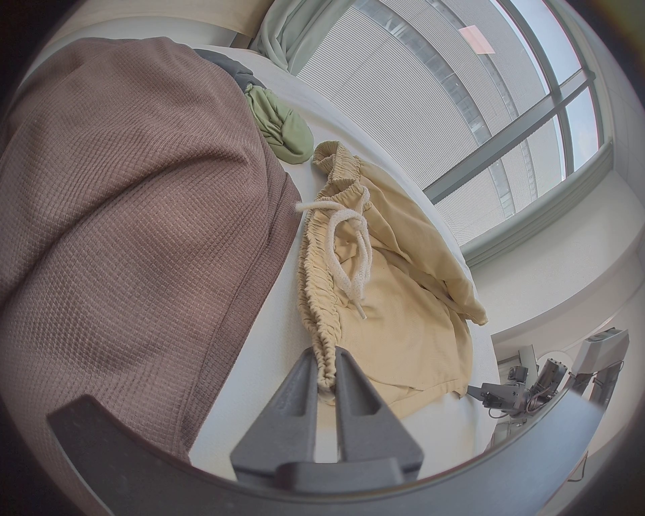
Could you figure out which of point (427, 318) and point (447, 119) is farther away?

point (447, 119)

How much distance separates the camera from point (189, 181)? Give it in centimeters.

7.1 cm

Could you estimate how far point (285, 292) is from the camera? Give it in centimeters.

11.8 cm

